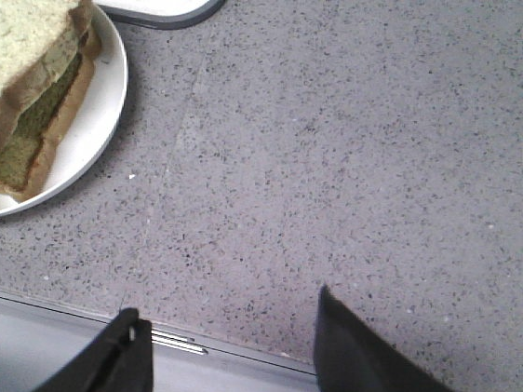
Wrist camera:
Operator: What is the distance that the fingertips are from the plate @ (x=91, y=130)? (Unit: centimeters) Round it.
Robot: ~22 centimeters.
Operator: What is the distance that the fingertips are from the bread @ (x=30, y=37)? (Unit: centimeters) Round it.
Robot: ~23 centimeters.
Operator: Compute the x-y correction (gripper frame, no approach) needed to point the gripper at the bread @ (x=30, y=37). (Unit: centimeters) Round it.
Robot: Left by 11 centimeters and up by 7 centimeters.
